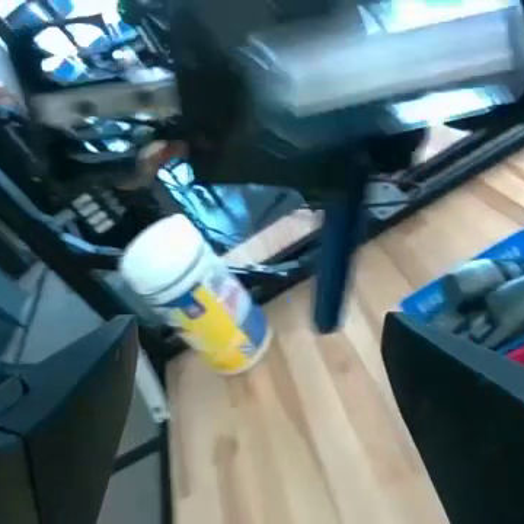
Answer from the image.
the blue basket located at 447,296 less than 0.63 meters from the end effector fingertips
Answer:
Yep.
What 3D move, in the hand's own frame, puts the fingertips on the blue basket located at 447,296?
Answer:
Right 0.206 meters, down 0.139 meters, forward 0.324 meters.
